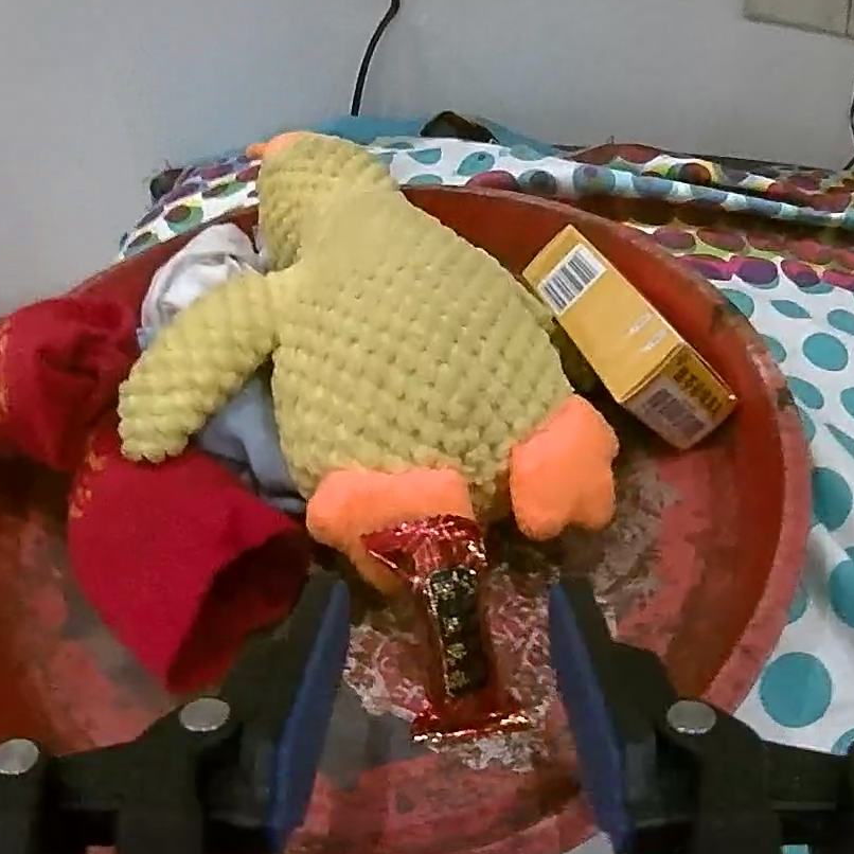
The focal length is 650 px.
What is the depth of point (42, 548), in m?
0.221
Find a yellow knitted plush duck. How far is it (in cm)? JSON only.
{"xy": [395, 343], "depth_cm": 18.5}
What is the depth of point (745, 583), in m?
0.179
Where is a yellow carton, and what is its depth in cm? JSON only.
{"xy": [628, 333], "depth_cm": 22.0}
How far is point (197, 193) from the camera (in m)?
0.392
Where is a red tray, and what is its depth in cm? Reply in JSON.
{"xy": [771, 417], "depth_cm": 20.3}
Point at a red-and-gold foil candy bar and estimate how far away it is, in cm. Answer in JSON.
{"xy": [459, 640], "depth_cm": 16.0}
